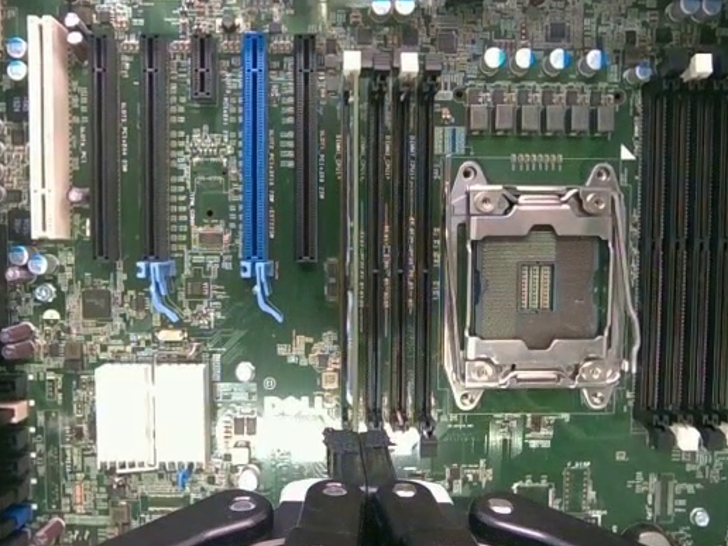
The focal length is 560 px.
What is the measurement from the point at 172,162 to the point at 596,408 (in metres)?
0.205

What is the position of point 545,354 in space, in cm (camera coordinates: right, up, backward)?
(7.5, -3.4, -23.3)

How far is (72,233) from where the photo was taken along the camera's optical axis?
22.3 cm

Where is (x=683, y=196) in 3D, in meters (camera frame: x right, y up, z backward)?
(0.132, 0.032, -0.236)

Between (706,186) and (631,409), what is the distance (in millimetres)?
98

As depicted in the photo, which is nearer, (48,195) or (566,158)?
(48,195)

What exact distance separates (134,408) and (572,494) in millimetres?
187

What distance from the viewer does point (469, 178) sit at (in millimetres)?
232

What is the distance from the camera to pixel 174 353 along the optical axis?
0.746 feet

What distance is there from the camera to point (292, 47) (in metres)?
0.226

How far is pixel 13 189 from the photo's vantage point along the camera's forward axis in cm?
22.0

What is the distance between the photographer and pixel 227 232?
227 millimetres

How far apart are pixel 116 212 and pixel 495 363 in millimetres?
167

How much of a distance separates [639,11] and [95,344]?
26.5 centimetres

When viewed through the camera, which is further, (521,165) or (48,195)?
(521,165)

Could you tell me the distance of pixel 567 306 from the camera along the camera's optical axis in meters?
0.235

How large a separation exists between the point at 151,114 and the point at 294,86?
58 millimetres

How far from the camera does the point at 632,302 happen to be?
0.237 m

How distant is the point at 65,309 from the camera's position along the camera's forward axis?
22.4 cm

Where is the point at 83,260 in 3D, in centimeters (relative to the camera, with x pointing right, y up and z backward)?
(-11.6, 0.5, -22.4)
